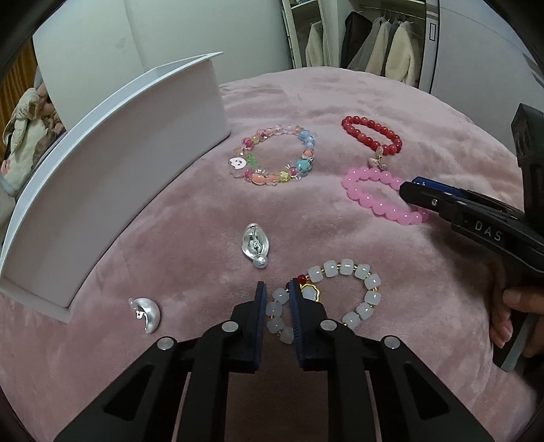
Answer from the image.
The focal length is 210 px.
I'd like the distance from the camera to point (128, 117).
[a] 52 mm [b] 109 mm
[b]

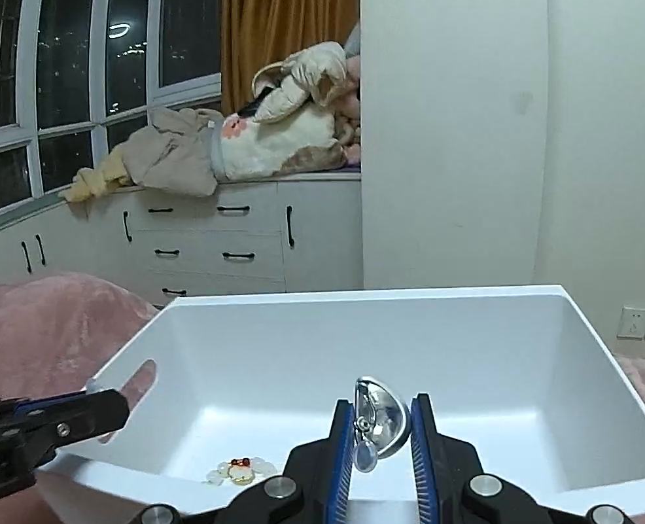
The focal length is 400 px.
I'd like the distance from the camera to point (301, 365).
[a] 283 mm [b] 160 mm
[a]

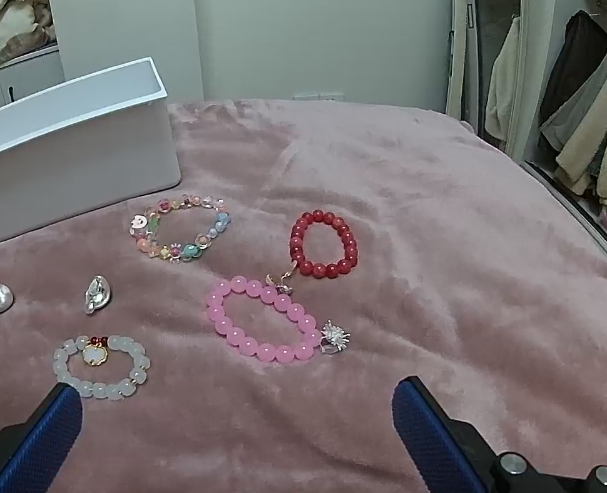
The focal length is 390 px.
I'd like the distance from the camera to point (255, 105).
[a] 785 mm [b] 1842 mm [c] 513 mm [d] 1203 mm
[c]

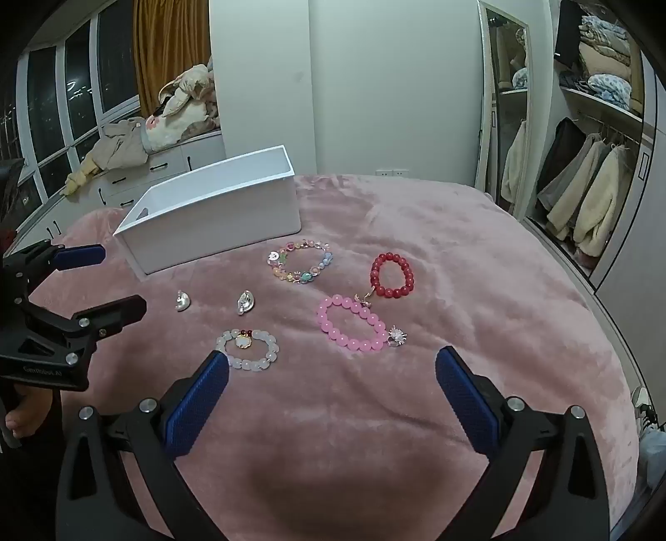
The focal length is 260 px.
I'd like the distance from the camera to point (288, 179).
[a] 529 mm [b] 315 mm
[b]

